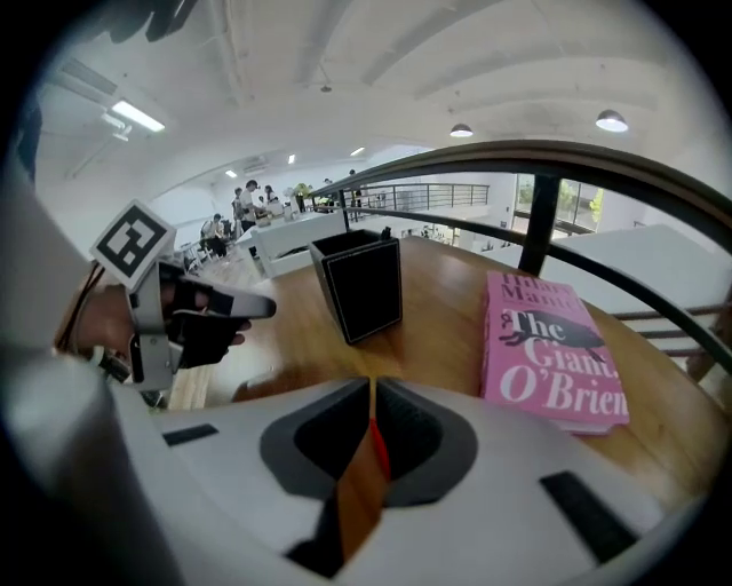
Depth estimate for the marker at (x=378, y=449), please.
4.5 inches.
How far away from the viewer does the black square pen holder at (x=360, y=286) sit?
7.2 inches.
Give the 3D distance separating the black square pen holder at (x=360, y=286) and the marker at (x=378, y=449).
6.0 inches.
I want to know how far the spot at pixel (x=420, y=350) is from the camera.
7.7 inches.
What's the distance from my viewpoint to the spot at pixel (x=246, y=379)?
6.9 inches.
